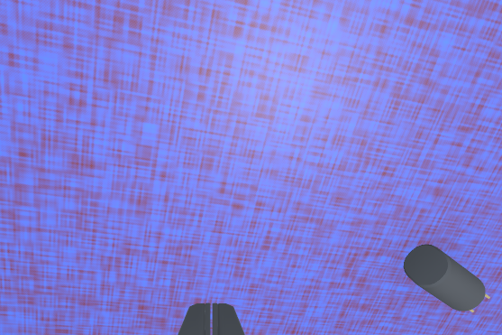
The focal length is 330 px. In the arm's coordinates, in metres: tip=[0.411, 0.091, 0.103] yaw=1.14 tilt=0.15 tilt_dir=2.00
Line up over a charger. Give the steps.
Charger: at (444, 278)
Where the gripper would land: (201, 232)
Offset right in the image: about 0.132 m
Offset up in the image: about -0.020 m
Image right, in the arm's axes = (cos(yaw), sin(yaw)) = (cos(1.14), sin(1.14)) = (0.418, 0.909)
Image up, in the arm's axes = (-sin(yaw), cos(yaw)) = (-0.909, 0.418)
Move = offset right * image right + offset up * image up = 0.132 * (0.418, 0.909) + (-0.020) * (-0.909, 0.418) = (0.073, 0.112) m
New position = tip + move = (0.411, 0.091) + (0.073, 0.112) = (0.484, 0.203) m
Distance to move = sqrt(0.073^2 + 0.112^2) = 0.134 m
Already lined up (within 0.02 m)? 0.134 >= 0.02, so no
